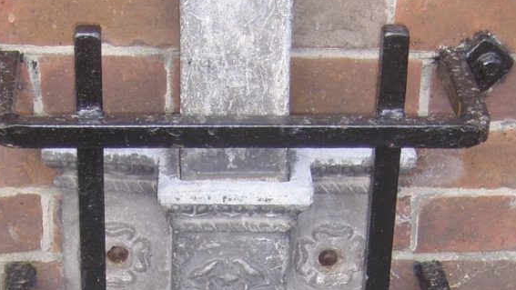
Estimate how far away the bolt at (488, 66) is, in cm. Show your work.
Opposite edges: (487, 51), (494, 81)
Actual size ≈ 2.8 cm
Size in the image = √((494 − 487)² + (81 − 51)²) = 31 px
Focal length ≈ 1720 px
Depth = focal length × actual size / size in the image = 1720 × 2.8 / 31 = 155.4 cm
